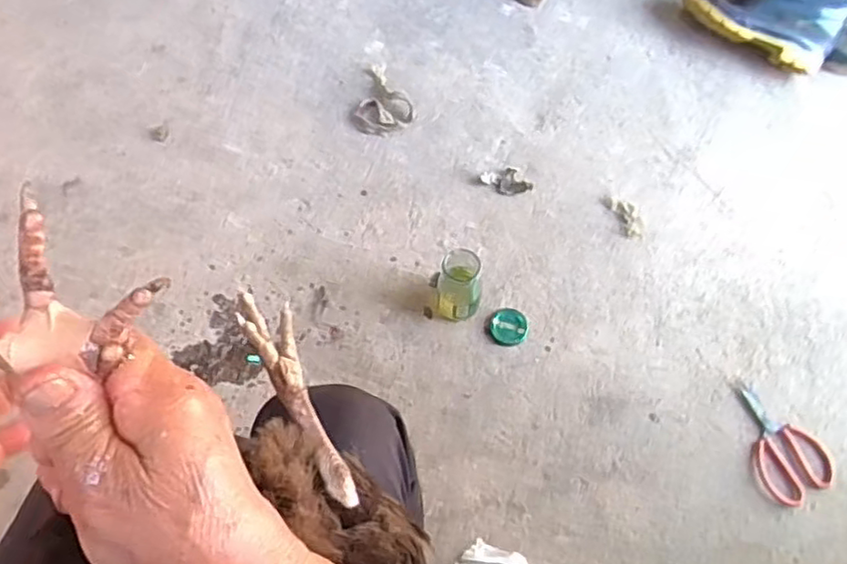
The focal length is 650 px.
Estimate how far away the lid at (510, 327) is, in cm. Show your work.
Endpoints: (486, 327), (528, 327)
Physical span ≈ 6.2 cm
Span in pixels = 528 - 486 = 42 px
Distance from the camera = focal length * physical span / span in pixels = 650 * 6.2 / 42 = 96.0 cm
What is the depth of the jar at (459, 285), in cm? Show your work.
Endpoints: (456, 248), (456, 322)
Physical span ≈ 10.1 cm
Span in pixels = 322 - 248 = 74 px
Distance from the camera = focal length * physical span / span in pixels = 650 * 10.1 / 74 = 88.7 cm
